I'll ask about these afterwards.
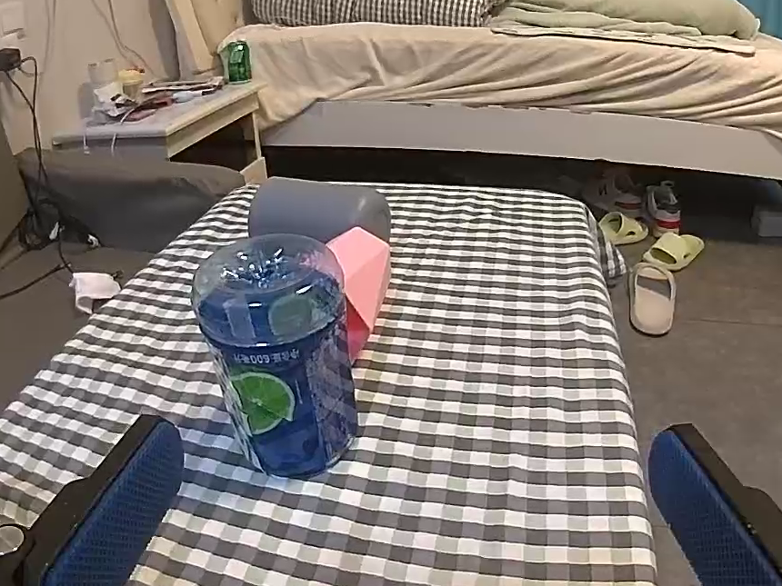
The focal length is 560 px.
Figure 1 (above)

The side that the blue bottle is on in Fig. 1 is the left.
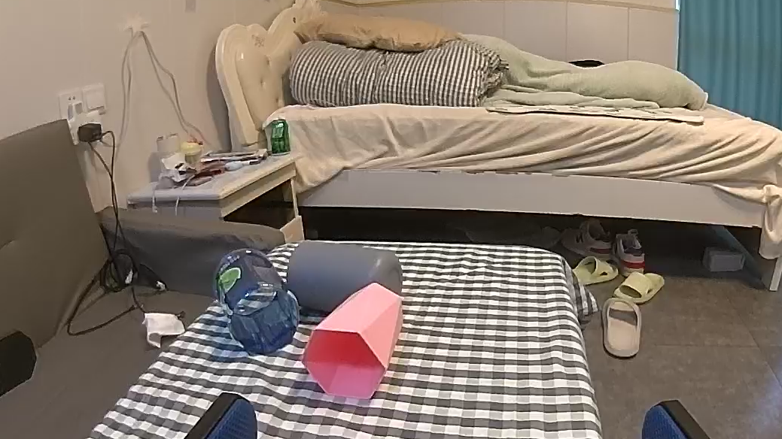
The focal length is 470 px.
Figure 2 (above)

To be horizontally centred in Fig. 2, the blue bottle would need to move right.
